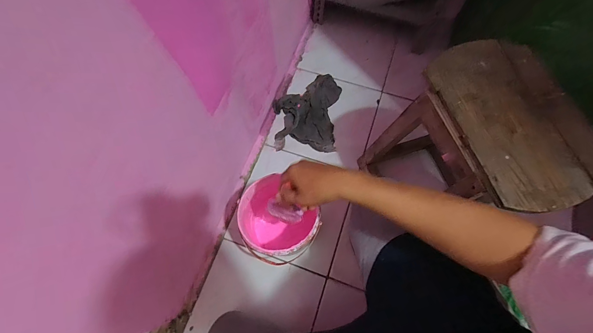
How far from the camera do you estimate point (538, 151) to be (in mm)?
416

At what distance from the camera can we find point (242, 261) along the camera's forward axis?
2.457 ft

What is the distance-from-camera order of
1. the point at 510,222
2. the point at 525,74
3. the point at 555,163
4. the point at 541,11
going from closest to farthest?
1. the point at 510,222
2. the point at 555,163
3. the point at 525,74
4. the point at 541,11

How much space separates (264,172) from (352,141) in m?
0.29

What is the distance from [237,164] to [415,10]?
68.6cm

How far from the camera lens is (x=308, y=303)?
2.346ft

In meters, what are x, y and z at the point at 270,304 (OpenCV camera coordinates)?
(-0.066, 0.352, 0.714)

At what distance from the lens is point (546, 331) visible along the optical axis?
0.861ft

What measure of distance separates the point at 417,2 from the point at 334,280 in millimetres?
810

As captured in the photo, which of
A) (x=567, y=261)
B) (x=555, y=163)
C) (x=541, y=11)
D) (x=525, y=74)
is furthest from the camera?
(x=541, y=11)

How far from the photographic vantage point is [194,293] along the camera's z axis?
71.8cm

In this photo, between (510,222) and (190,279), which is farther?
(190,279)

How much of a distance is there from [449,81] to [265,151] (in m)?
0.53

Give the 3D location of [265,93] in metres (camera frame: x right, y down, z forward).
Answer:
(-0.088, -0.206, 0.784)

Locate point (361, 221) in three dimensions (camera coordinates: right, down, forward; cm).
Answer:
(11.6, 9.9, 50.2)

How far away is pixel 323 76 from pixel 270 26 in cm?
31.0

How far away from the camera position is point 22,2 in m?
0.26

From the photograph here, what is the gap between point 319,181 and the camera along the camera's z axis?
1.306ft

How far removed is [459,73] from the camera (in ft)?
1.53

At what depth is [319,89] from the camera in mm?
894

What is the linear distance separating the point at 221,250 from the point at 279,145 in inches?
13.49

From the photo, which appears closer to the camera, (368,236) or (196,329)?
(368,236)
